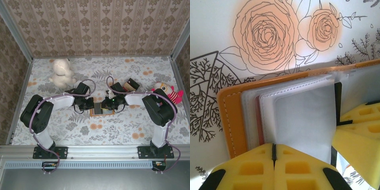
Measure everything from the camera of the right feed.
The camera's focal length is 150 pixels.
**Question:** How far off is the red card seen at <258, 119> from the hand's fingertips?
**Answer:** 0.9 inches.

